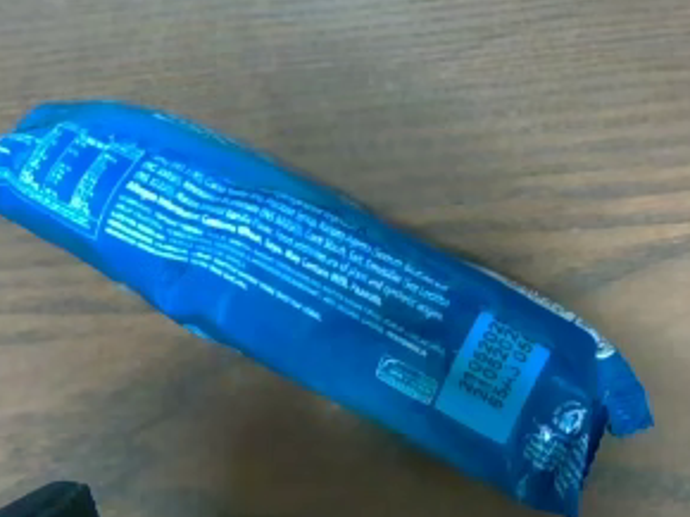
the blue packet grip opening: 43 millimeters
